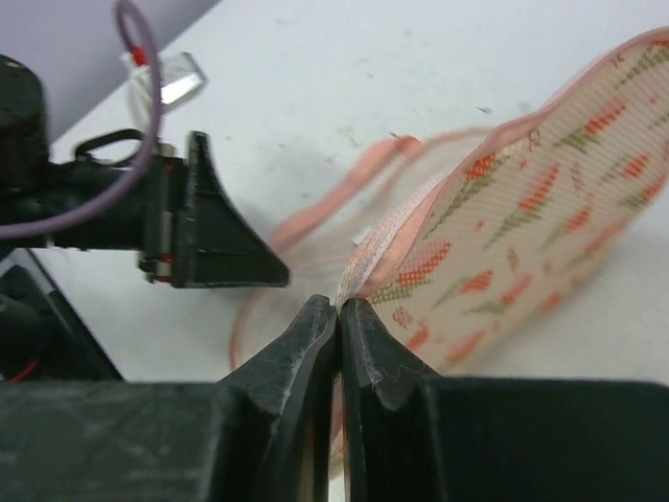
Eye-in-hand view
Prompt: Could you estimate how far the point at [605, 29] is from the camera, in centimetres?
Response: I'd say 45.4cm.

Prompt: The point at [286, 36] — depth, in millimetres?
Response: 584mm, roughly.

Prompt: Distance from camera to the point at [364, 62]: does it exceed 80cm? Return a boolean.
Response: false

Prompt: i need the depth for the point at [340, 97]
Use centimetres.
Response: I'd say 50.6cm.

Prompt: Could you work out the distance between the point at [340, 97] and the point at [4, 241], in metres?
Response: My estimate is 0.349m.

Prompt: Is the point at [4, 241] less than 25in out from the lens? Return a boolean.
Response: true

